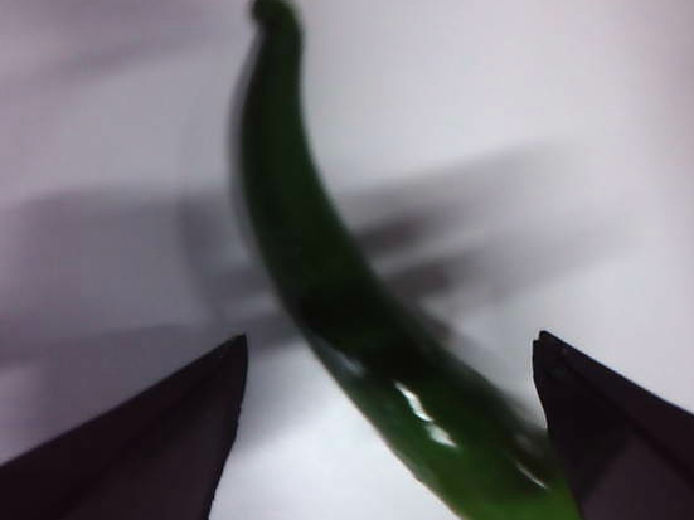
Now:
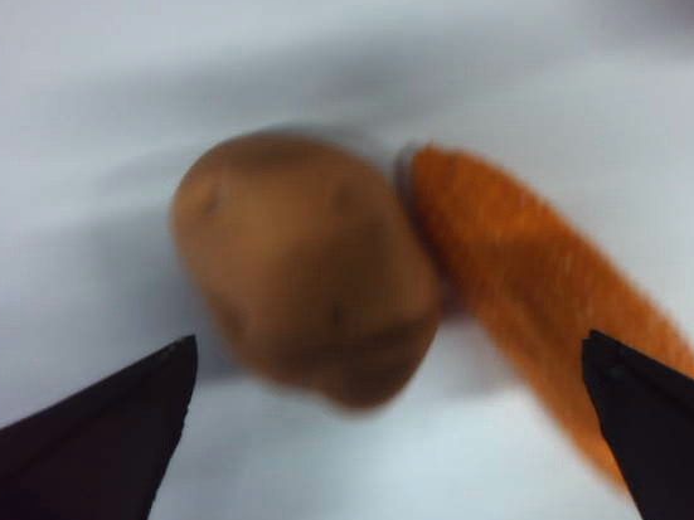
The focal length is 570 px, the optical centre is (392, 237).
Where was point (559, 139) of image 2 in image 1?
out of view
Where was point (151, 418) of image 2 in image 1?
on the gripper
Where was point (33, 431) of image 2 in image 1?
on the gripper
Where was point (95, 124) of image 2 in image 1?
out of view
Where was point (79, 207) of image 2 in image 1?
out of view
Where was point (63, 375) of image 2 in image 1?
out of view
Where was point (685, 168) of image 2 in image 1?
out of view
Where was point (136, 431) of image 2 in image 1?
on the gripper
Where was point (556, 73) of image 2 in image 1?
out of view
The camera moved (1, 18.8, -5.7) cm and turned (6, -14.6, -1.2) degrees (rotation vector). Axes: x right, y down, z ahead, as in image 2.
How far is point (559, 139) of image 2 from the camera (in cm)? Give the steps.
Match in image 1: out of view, so can't triangulate
Depth ≈ 21.6 cm
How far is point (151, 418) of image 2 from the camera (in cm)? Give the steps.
Match in image 1: it moves with the camera, so can't triangulate
Depth ≈ 10.4 cm
